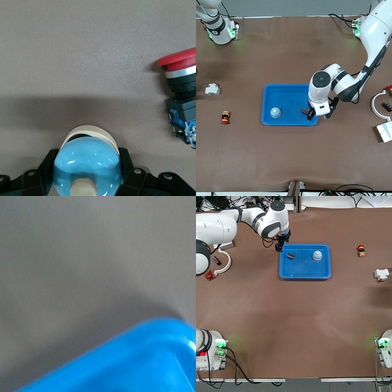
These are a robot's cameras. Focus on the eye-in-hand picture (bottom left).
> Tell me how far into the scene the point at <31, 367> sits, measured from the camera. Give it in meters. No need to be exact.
0.24 m
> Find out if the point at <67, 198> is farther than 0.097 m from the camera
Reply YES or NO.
YES
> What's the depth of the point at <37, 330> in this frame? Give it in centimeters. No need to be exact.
23 cm
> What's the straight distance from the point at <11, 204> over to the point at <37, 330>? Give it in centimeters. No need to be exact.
9 cm
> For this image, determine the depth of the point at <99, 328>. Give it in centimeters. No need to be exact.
23 cm
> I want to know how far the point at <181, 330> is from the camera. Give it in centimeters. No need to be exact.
19 cm
